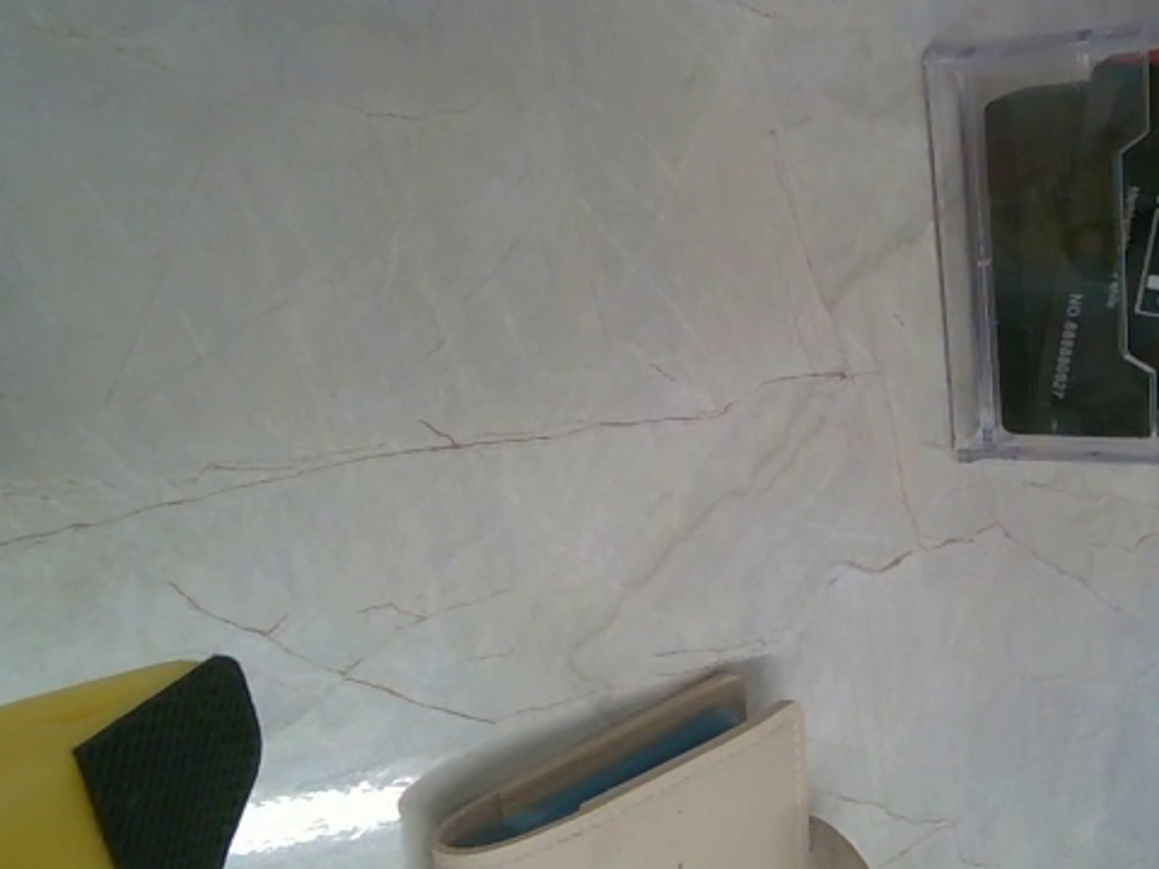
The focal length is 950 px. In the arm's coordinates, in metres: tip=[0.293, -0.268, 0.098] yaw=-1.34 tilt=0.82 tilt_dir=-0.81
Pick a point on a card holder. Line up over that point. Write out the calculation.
Card holder: pixel (638, 836)
Spot straight below the gripper: (373, 550)
Error right in the picture ≈ 0.041 m
Error up in the picture ≈ -0.058 m
Picture right, in the arm's axes = (cos(yaw), sin(yaw)) = (cos(-1.34), sin(-1.34)) = (0.229, -0.973)
Picture up, in the arm's axes = (-sin(yaw), cos(yaw)) = (0.973, 0.229)
Move = error right · picture right + error up · picture up = 0.041 · (0.229, -0.973) + (-0.058) · (0.973, 0.229) = (-0.047, -0.053) m
Goal = tip + move = (0.293, -0.268) + (-0.047, -0.053) = (0.246, -0.321) m
Distance to move = √((-0.047)² + (-0.053)²) = 0.071 m
Lined up before moving (within 0.02 m)? 0.071 ≥ 0.02, so no
